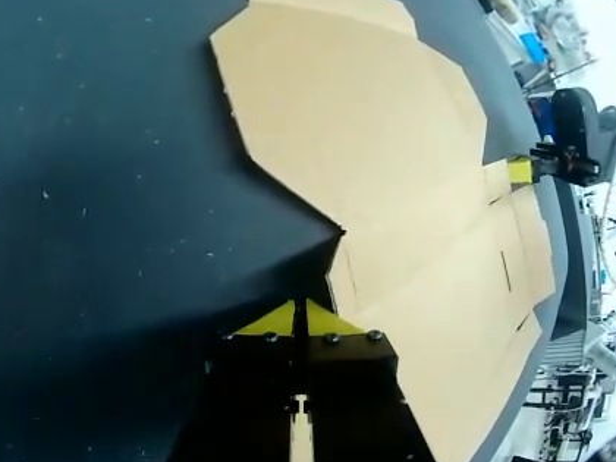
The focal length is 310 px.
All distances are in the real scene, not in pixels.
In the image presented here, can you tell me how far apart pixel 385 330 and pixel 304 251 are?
0.064 meters

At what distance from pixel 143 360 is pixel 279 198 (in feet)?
0.279

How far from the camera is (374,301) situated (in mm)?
152

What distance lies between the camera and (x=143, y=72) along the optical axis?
102mm

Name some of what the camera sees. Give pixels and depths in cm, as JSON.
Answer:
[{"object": "cardboard", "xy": [374, 126], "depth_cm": 17.5}]

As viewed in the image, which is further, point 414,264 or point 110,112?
point 414,264

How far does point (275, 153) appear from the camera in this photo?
0.424 feet

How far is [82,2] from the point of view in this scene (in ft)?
0.276

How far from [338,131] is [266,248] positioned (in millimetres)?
75

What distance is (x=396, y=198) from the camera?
0.173 metres

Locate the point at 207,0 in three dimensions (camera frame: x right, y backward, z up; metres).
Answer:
(-0.054, -0.124, 0.122)

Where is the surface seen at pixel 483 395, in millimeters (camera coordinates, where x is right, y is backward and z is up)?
(150, -208, -147)

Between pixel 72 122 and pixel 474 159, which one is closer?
pixel 72 122

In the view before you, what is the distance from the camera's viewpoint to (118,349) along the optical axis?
8.5 cm

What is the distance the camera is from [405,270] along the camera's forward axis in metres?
0.170

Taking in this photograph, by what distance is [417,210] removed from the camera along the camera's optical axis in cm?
18.4

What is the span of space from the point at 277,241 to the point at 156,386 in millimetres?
76

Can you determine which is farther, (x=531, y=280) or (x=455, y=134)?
(x=531, y=280)
